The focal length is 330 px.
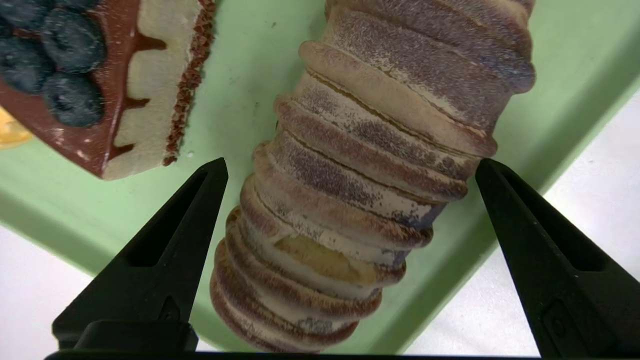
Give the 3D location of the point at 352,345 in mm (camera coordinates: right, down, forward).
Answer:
(15, 80, 158)

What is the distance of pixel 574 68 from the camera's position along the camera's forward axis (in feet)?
0.36

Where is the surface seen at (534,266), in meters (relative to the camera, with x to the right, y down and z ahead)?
(0.054, 0.022, 0.083)

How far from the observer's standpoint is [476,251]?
131mm

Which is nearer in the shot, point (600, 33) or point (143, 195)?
point (600, 33)

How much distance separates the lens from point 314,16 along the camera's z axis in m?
0.12

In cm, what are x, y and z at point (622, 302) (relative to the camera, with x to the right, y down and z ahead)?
(6.0, 2.4, 6.5)

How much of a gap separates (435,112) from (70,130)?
0.349 ft

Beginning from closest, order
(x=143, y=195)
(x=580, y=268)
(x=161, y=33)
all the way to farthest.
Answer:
(x=580, y=268), (x=161, y=33), (x=143, y=195)

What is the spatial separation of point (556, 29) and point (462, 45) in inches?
2.12

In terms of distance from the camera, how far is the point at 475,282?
0.461 feet

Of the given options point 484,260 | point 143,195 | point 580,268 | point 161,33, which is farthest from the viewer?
point 143,195

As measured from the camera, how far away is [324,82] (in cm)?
9.3

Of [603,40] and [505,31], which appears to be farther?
[603,40]

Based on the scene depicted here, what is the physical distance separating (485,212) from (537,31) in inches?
2.63

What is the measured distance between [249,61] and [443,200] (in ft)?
0.29

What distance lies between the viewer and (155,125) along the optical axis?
11.6 cm

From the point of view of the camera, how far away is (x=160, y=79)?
10.7 centimetres

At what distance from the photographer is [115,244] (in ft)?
0.53

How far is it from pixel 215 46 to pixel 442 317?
0.499ft

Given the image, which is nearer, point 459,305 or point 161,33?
point 161,33

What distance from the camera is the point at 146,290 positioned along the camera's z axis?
66 mm

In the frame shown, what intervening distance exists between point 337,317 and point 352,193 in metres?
0.04
